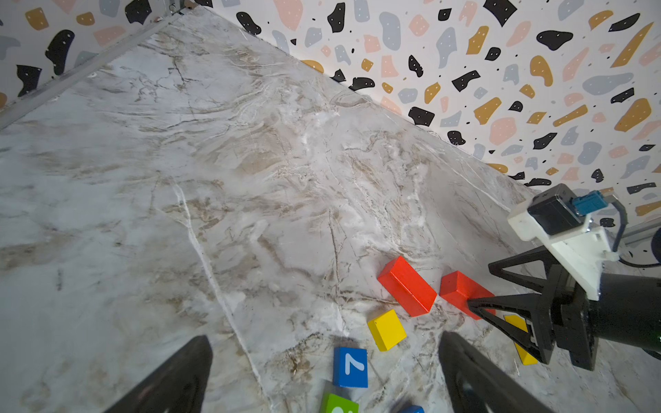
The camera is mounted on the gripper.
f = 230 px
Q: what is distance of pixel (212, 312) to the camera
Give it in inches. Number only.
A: 8.4
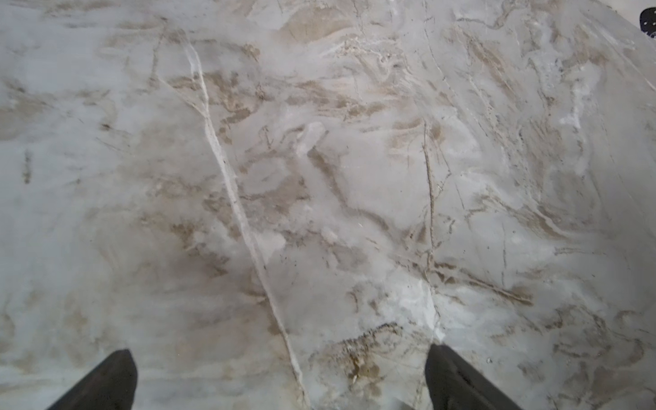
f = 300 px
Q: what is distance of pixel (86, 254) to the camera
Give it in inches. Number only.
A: 5.5
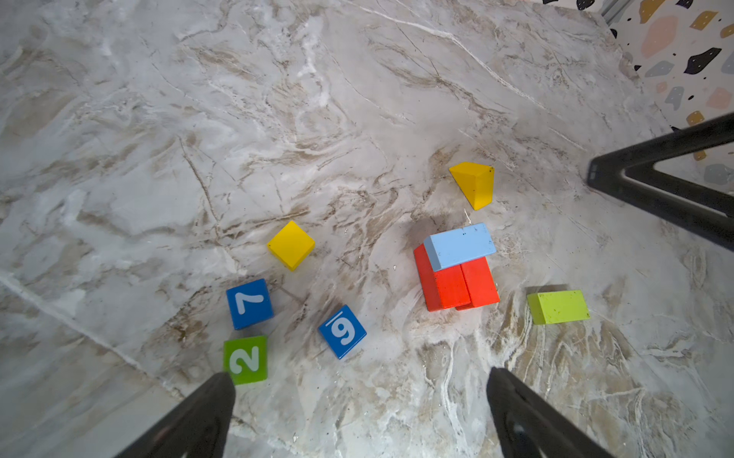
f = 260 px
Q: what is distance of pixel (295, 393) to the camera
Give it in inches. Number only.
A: 8.1
